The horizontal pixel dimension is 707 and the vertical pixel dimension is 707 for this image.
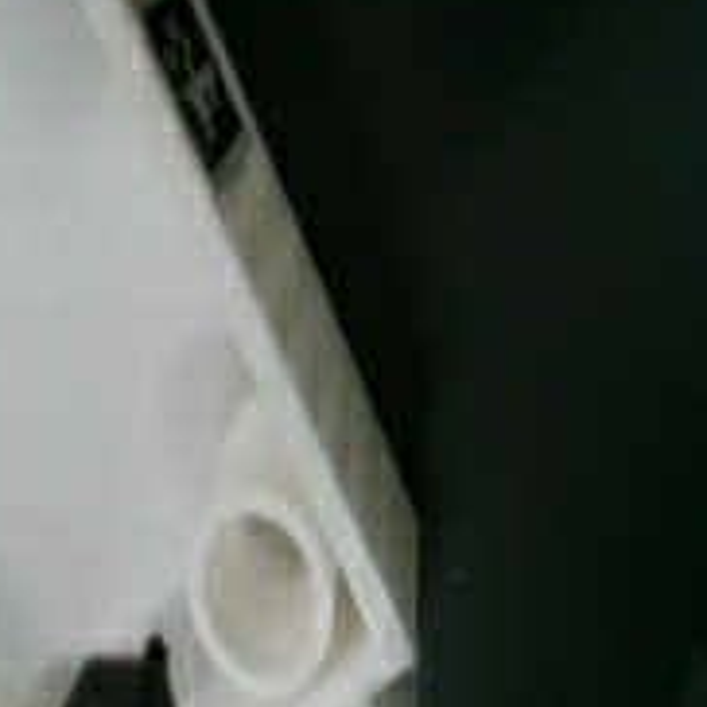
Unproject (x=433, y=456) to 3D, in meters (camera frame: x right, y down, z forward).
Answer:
(0.021, 0.015, 0.158)

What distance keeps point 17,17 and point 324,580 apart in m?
0.098

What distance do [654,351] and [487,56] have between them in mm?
57

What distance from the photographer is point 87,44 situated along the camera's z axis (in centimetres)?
14.1

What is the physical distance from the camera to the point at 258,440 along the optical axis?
14.7cm

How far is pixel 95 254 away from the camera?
0.505ft

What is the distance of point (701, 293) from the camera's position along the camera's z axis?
0.453 ft

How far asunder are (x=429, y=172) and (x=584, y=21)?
0.121ft

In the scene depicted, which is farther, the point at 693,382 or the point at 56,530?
the point at 56,530

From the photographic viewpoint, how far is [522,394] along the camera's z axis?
0.150m

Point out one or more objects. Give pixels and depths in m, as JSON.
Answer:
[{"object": "tag", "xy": [196, 71], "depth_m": 0.123}]

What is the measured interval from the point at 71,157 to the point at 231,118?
44 millimetres

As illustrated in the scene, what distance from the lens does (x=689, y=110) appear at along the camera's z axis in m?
0.128

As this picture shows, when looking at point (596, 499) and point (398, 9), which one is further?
point (596, 499)

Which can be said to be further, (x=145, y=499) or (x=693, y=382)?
(x=145, y=499)

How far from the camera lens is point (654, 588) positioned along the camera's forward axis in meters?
0.160

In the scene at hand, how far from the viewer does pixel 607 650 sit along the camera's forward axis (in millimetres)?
167

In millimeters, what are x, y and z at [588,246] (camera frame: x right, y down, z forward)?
(54, -14, 139)
